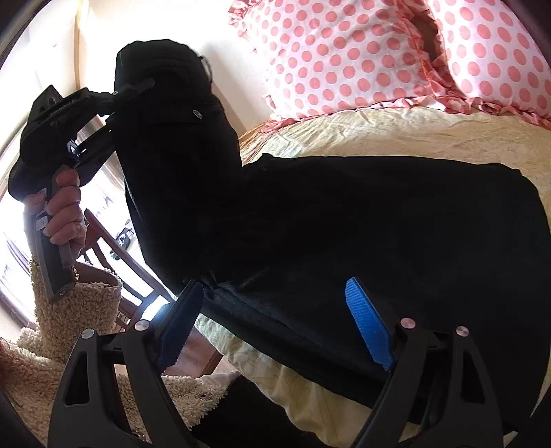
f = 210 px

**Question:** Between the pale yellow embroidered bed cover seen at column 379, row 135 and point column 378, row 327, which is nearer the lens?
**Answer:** point column 378, row 327

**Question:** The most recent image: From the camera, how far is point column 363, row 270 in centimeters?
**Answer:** 13.4

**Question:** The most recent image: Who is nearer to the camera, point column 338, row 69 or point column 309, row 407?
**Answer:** point column 309, row 407

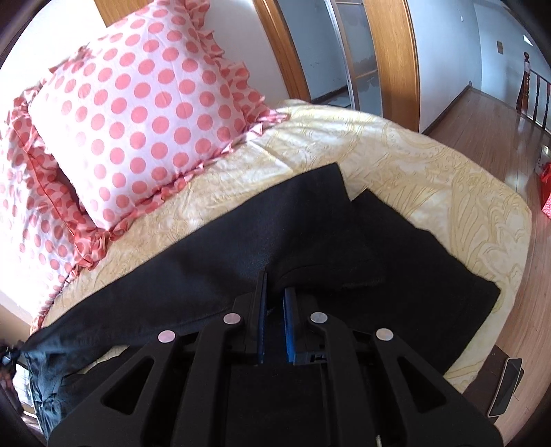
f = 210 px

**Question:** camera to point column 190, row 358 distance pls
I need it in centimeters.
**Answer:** 6.2

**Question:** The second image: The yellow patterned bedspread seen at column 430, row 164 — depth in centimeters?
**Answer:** 18.7

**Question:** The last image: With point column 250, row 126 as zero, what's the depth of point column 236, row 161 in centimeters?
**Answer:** -5.1

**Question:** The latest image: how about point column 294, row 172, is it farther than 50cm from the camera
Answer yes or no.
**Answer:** no

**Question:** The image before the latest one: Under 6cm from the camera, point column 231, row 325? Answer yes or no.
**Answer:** no

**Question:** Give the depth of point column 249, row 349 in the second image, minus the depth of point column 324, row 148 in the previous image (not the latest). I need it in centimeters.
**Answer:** -24.7

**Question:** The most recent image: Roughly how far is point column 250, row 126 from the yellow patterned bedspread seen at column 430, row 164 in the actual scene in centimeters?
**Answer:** 29.8

